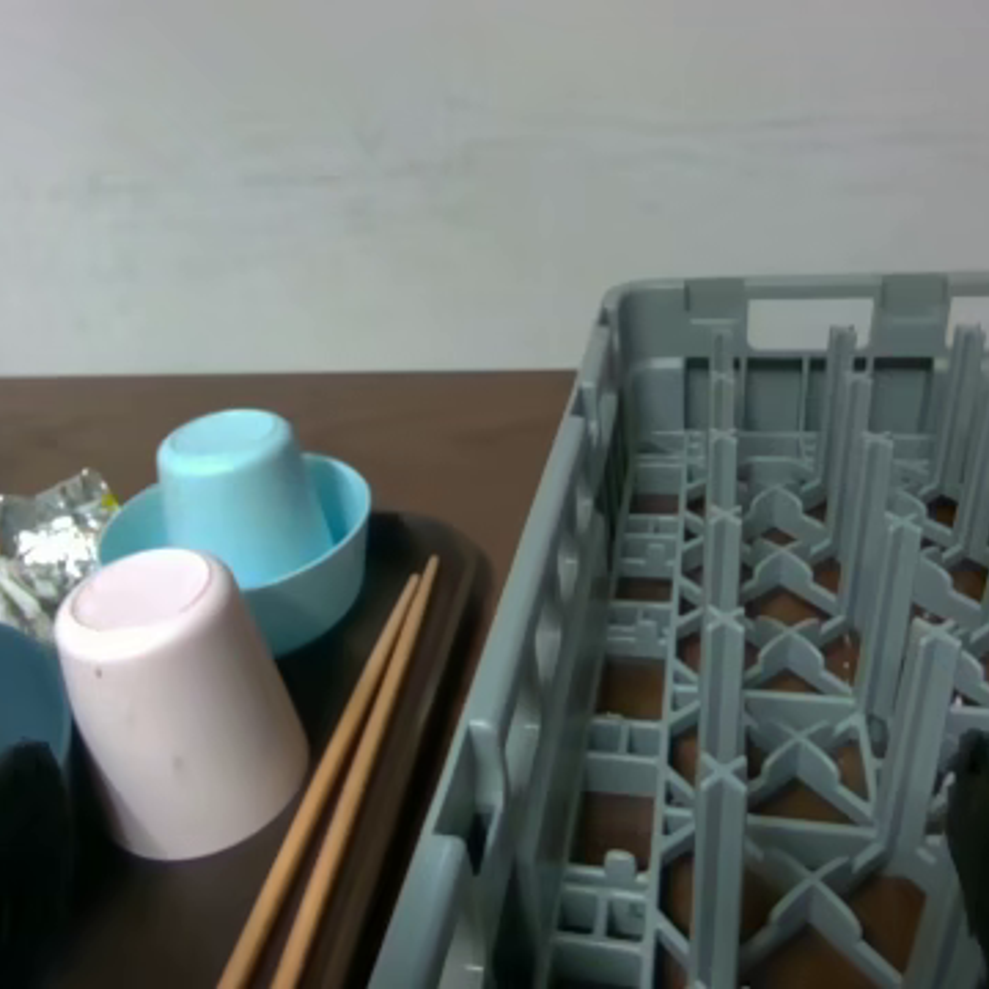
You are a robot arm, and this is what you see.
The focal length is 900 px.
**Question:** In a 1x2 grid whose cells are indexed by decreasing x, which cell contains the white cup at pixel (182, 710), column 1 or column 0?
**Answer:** column 1

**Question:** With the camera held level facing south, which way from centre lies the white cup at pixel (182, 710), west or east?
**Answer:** east

